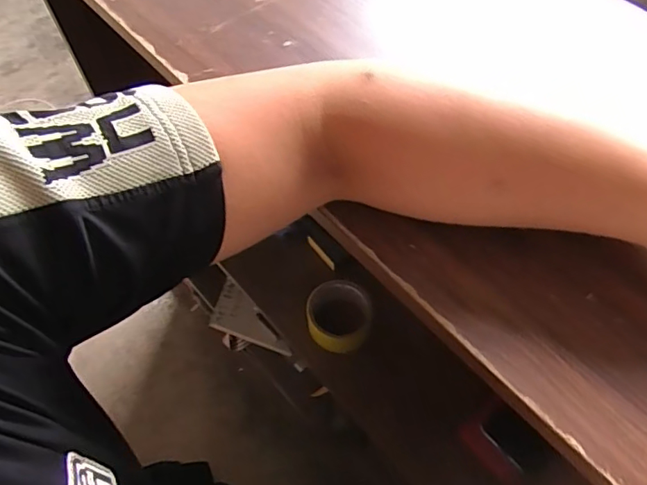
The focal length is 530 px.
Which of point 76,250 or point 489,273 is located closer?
point 76,250

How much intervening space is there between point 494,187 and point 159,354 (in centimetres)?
108.1

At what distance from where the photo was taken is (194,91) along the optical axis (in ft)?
1.001

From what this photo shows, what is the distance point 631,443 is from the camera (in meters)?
0.283

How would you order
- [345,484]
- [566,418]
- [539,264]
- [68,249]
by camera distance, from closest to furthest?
[68,249], [566,418], [539,264], [345,484]

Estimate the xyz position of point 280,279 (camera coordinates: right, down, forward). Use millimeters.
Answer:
(-67, 58, 825)

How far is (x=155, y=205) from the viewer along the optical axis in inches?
10.66

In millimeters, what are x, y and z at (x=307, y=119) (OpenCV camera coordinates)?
(-10, -71, 305)

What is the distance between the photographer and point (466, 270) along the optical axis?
1.105ft

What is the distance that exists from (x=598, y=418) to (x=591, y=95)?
340 mm

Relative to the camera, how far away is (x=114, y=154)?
0.857 ft

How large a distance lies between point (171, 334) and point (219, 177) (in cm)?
104.3

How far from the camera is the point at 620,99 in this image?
1.640 feet

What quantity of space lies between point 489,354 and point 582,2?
36.6 centimetres

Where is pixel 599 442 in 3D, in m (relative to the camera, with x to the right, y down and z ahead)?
(0.147, 0.107, 0.284)

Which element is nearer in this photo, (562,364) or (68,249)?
(68,249)

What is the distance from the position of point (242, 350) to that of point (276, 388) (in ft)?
0.375

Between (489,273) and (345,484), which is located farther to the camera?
(345,484)

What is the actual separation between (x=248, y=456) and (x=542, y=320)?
92.0 cm

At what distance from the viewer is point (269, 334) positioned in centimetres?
111.6

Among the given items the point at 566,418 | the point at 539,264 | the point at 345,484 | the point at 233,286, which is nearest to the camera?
the point at 566,418

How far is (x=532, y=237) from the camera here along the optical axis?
339 mm

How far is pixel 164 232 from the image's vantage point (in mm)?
273
